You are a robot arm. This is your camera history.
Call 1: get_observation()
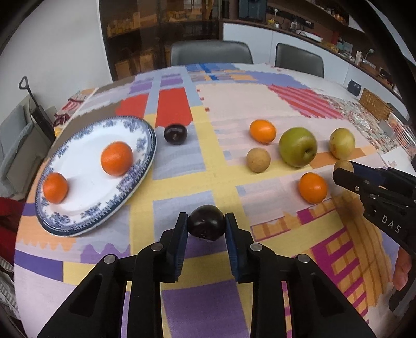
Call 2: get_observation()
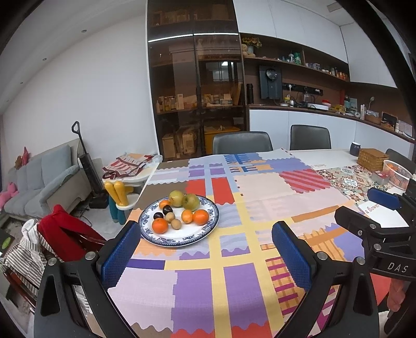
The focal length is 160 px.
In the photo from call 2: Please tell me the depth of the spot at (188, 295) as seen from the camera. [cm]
Its depth is about 22.6 cm.
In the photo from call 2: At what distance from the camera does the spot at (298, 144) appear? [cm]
It's about 100.9 cm away.
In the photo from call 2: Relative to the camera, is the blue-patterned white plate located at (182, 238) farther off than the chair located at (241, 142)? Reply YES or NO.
NO
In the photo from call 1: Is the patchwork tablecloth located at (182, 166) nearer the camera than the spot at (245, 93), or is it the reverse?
The patchwork tablecloth located at (182, 166) is closer to the camera.
